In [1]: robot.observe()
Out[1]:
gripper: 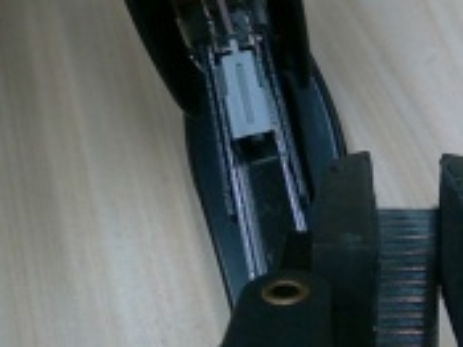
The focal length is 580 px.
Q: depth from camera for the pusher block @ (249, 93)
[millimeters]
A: approx. 174 millimetres
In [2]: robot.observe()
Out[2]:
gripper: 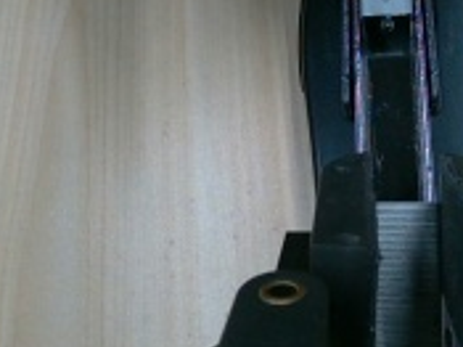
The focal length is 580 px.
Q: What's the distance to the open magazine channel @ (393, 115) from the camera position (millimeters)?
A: approx. 115 millimetres
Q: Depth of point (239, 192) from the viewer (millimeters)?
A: approx. 173 millimetres
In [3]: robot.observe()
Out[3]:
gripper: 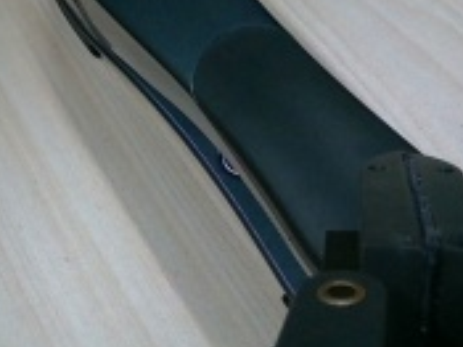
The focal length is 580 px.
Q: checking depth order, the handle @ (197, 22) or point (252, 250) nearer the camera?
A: the handle @ (197, 22)
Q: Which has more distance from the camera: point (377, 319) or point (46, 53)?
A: point (46, 53)
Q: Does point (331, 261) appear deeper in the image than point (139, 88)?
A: no
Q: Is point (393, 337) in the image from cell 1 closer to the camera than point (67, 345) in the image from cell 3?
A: yes
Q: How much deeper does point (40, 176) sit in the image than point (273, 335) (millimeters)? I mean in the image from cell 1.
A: approx. 166 millimetres
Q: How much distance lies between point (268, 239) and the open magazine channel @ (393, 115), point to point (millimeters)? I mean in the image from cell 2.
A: approx. 63 millimetres
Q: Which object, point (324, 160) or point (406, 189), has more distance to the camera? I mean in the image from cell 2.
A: point (324, 160)
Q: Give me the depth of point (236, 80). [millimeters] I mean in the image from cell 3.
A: approx. 167 millimetres
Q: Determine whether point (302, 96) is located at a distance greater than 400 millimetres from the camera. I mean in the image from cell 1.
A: no
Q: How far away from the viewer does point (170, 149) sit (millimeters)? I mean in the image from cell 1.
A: approx. 223 millimetres
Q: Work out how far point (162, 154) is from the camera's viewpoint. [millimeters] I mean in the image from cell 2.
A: approx. 184 millimetres
